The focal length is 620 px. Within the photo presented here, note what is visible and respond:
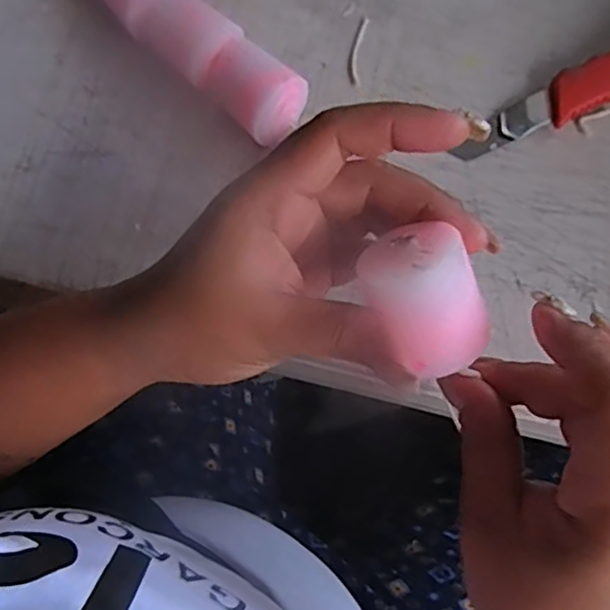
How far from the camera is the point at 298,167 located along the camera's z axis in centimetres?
21.3

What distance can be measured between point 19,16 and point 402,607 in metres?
0.442

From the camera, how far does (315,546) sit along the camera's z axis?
41.0 centimetres

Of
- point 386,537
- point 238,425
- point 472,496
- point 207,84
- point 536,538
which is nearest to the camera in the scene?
point 536,538

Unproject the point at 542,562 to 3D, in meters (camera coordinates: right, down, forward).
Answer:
(0.073, 0.081, 0.193)

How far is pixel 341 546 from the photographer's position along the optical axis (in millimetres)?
443

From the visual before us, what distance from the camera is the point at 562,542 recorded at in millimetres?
190

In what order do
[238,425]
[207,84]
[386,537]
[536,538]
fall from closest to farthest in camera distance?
[536,538], [207,84], [386,537], [238,425]

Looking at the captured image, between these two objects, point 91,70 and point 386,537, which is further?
point 386,537

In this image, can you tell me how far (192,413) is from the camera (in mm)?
456

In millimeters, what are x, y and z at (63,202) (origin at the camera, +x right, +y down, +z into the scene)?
(-137, -57, 349)

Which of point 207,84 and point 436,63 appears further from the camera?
point 436,63

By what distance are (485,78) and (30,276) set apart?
28.2 cm

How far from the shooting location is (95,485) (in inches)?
16.08

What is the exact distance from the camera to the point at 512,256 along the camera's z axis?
356mm

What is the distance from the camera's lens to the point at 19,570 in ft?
0.607

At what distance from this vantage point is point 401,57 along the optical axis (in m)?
0.393

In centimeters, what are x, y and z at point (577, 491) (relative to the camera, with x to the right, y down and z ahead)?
(8.1, 5.7, 19.1)

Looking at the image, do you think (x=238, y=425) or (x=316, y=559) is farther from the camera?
(x=238, y=425)

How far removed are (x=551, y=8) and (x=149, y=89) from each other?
0.242 metres

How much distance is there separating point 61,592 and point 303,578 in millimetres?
220

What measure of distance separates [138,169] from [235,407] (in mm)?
208

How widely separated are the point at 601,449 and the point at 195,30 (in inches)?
11.08
